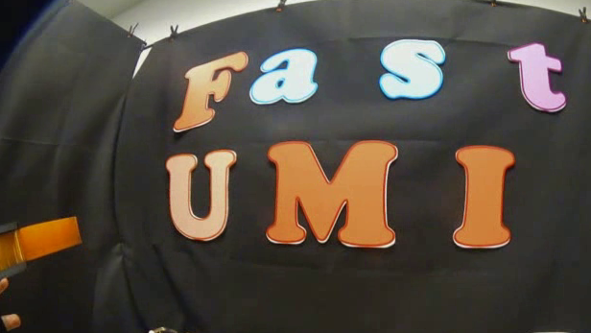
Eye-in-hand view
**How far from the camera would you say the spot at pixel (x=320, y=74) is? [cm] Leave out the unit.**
89

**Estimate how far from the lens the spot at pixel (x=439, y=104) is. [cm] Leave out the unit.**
75

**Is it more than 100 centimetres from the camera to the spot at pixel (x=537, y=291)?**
No

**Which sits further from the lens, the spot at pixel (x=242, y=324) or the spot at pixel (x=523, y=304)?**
spot at pixel (x=242, y=324)

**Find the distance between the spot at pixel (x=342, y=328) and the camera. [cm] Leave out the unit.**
72

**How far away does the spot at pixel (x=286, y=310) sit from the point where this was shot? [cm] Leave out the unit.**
77

